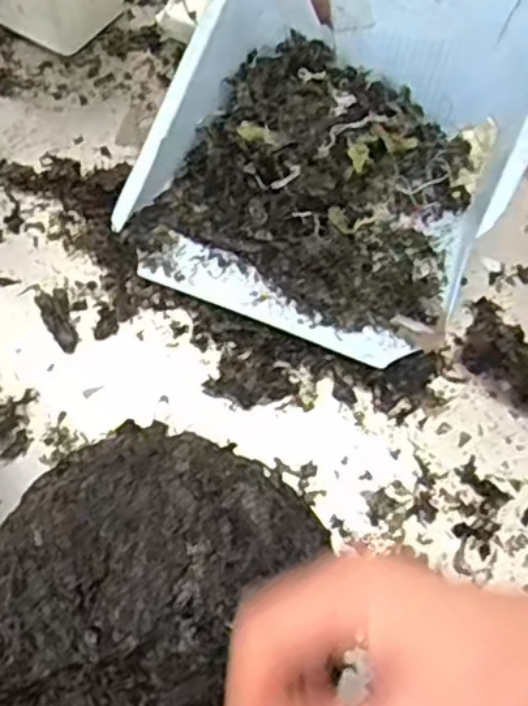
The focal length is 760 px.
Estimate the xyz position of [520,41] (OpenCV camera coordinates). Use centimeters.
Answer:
(16.9, -20.5, 50.2)

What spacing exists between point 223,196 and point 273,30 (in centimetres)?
14.0

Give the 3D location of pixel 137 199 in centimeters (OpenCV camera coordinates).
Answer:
(-8.9, -10.9, 52.8)

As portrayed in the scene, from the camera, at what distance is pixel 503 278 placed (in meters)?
0.545

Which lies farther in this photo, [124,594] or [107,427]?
[107,427]

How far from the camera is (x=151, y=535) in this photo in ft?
1.462

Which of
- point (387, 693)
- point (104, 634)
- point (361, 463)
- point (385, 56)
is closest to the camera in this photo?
point (387, 693)

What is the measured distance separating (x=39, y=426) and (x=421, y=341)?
0.820 feet

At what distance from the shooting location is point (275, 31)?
574mm

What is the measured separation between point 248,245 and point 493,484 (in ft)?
0.711

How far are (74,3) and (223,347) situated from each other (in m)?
0.309

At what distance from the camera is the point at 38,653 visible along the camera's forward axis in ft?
1.349

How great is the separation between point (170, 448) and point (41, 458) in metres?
0.082

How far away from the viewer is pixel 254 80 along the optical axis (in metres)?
0.561

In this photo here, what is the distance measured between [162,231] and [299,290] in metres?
0.109

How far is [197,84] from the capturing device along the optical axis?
1.767 ft

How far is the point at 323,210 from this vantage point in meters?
0.532

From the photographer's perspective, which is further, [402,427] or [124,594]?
[402,427]

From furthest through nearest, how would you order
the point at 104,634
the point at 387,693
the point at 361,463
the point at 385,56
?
1. the point at 385,56
2. the point at 361,463
3. the point at 104,634
4. the point at 387,693

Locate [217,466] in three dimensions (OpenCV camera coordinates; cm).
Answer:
(-2.9, 6.7, 46.5)

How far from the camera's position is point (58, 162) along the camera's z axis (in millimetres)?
576

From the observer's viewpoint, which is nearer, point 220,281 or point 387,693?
point 387,693

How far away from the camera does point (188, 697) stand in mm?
321
